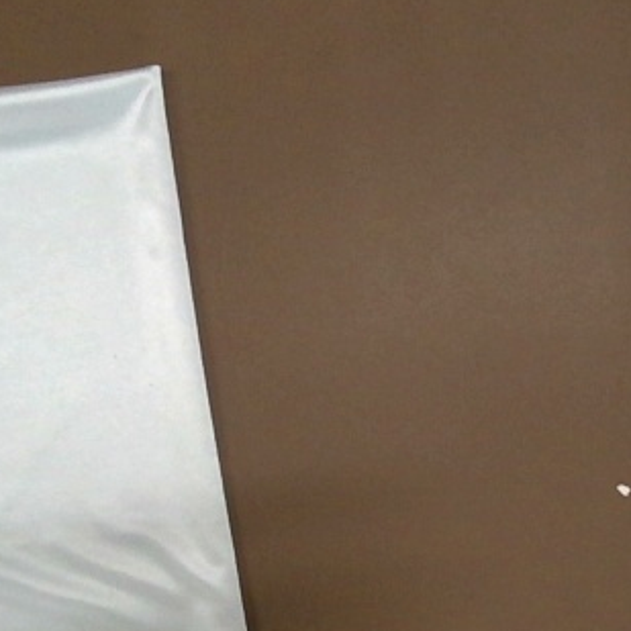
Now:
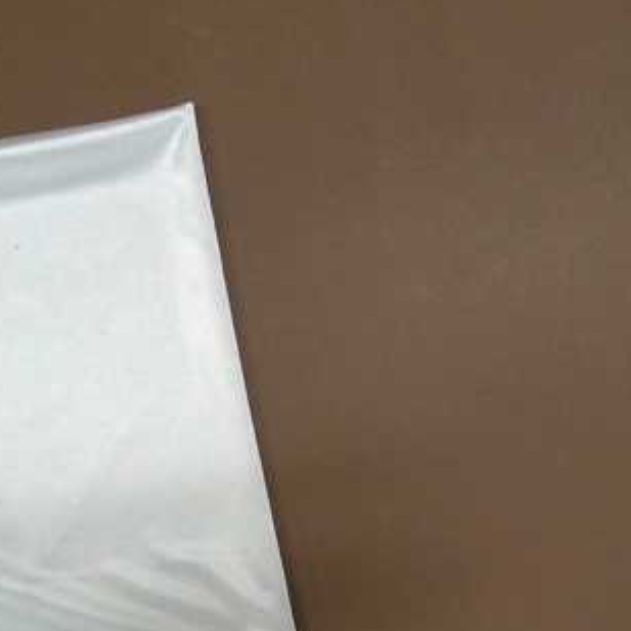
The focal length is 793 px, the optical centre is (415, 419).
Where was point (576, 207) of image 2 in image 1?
[542, 190]
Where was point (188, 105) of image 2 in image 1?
[155, 67]
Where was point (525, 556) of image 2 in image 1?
[479, 539]
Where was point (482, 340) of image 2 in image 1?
[444, 319]
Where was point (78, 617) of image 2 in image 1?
[18, 588]
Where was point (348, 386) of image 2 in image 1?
[306, 361]
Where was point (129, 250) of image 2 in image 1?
[88, 211]
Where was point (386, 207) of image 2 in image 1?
[352, 181]
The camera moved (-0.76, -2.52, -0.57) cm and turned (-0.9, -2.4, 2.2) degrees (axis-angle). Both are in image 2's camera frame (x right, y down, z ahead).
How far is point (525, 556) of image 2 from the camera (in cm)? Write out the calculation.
Match in image 1: (479, 539)
Lens distortion: small
Corrected for the turn = (479, 539) rotated by (0.9, 2.4, -2.2) degrees = (517, 524)
Parallax in y = 524 - 556 = -32 px
Pixels from centre = 524 - 419 = 105 px
Depth = (focal length × move down - pixels from centre × move ahead) / parallax = (793 × (-2.52) - 105 × (-0.57)) / (-32) = (-1998.36 - (-59.85)) / (-32) = -1938.51 / (-32) = 60.6 cm
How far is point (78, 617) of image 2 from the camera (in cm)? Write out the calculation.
Match in image 1: (18, 588)
Lens distortion: small
Corrected for the turn = (18, 588) rotated by (0.9, 2.4, -2.2) degrees = (66, 586)
Parallax in y = 586 - 617 = -31 px
Pixels from centre = 586 - 419 = 167 px
Depth = (focal length × move down - pixels from centre × move ahead) / parallax = (793 × (-2.52) - 167 × (-0.57)) / (-31) = (-1998.36 - (-95.19)) / (-31) = -1903.17 / (-31) = 61.4 cm
